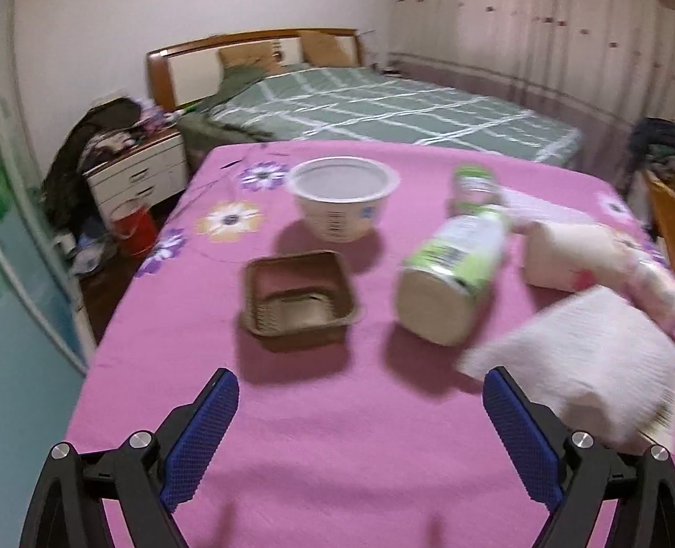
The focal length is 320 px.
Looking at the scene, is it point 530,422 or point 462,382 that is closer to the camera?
point 530,422

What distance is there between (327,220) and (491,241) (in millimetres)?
128

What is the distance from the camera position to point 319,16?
209.2 centimetres

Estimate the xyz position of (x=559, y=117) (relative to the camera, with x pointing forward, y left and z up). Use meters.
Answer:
(2.064, -1.915, 1.415)

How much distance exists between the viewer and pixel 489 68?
90.93 inches

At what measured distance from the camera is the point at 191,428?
75 millimetres

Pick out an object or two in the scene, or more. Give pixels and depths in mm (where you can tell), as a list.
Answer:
- green-labelled bottle (456,272): 168 mm
- white paper towel (594,361): 129 mm
- pink flowered tablecloth (359,465): 143 mm
- white bowl (343,197)
- paper cup (565,257): 201 mm
- brown tray (300,301): 229 mm

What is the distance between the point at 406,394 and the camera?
17.4 centimetres

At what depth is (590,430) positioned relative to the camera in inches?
4.52

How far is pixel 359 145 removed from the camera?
0.409 m

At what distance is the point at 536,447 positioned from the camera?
2.43 inches

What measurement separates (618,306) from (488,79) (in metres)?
3.142

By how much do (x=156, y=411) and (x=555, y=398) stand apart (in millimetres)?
231

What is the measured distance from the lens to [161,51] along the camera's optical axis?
1.428 meters

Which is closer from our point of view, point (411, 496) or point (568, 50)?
point (411, 496)

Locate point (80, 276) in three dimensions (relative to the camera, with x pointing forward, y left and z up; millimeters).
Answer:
(1363, 1434, 3)

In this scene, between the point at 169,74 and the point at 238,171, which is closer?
the point at 238,171

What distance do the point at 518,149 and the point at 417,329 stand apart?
1.140 metres
